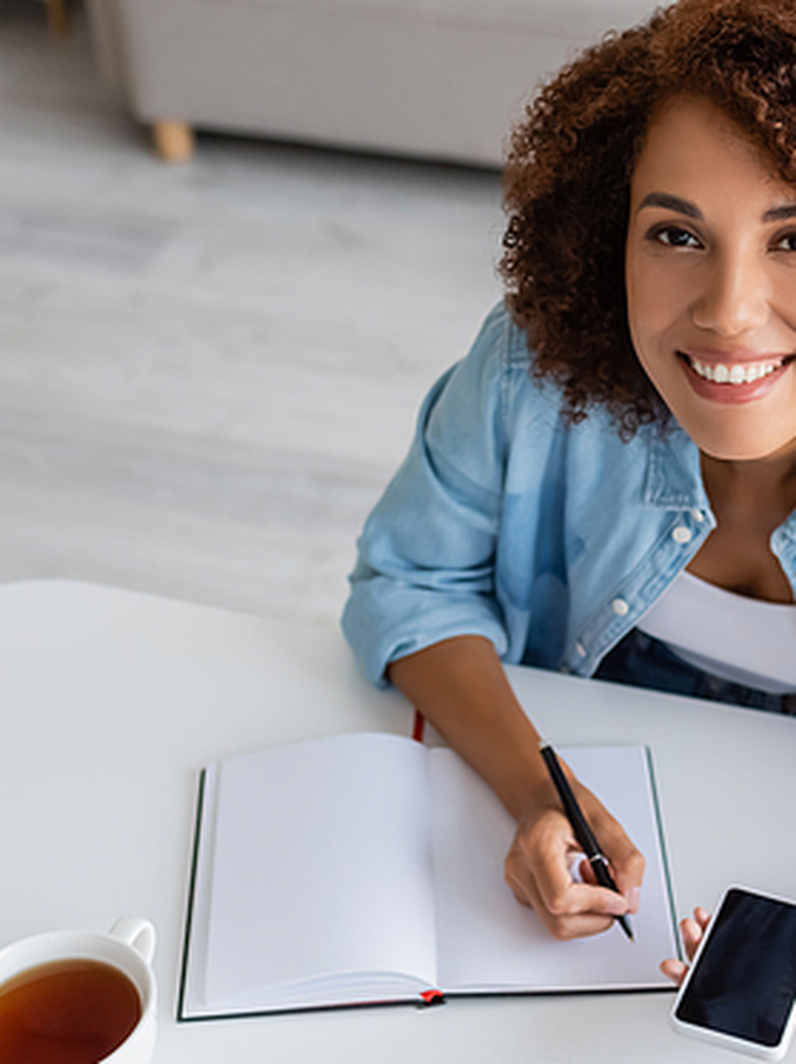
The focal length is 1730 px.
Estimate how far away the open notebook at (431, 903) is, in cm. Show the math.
Endpoints: (192, 884), (665, 853)
Actual size: about 27.9 cm
Size in pixels = sqrt((665 - 192)^2 + (884 - 853)^2) = 474 px
Distance = focal length * actual size / size in pixels = 1730 * 27.9 / 474 = 101.8 cm
